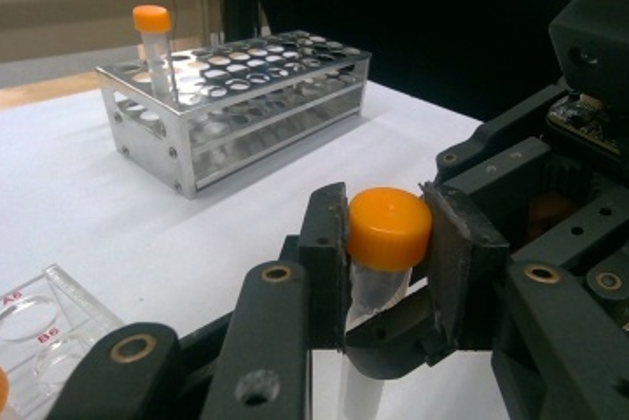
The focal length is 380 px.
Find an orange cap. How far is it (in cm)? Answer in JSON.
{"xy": [388, 214], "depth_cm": 9.2}
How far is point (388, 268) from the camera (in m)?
0.092
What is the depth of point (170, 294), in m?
0.227
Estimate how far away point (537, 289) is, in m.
0.064
